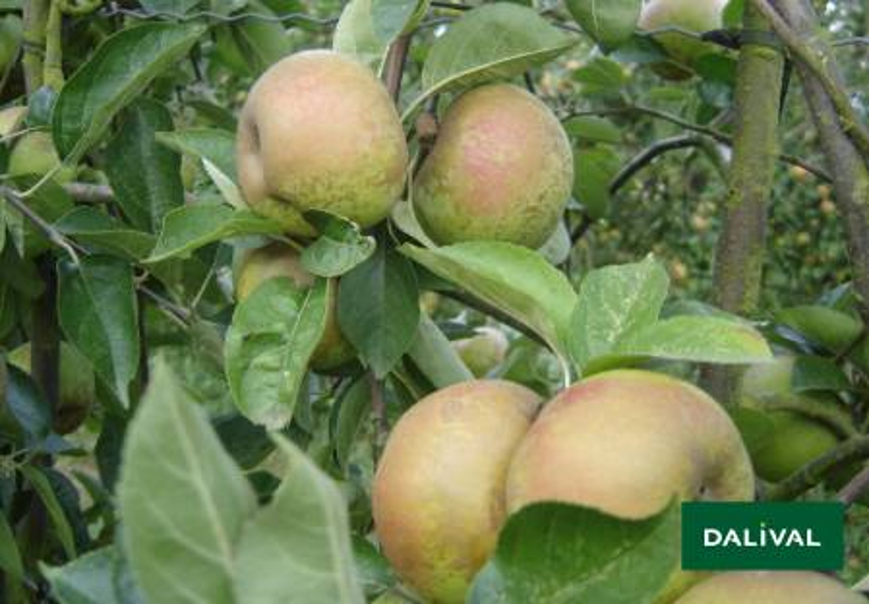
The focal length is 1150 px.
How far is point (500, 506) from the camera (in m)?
0.41
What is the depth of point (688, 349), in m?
0.41
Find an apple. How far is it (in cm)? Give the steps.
Location: (320, 142)
Edges: (289, 57), (360, 227)
Size in the image = √((360 − 289)² + (227 − 57)²) = 184 px
True size ≈ 8.1 cm
Distance = focal length × true size / size in the image = 1150 × 8.1 / 184 = 50.6 cm
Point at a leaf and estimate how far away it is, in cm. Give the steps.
Location: (686, 345)
Edges: (583, 368), (763, 339)
Size in the image = √((763 − 583)² + (368 − 339)²) = 182 px
True size ≈ 6.5 cm
Distance = focal length × true size / size in the image = 1150 × 6.5 / 182 = 41.1 cm
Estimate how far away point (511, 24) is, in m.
0.56
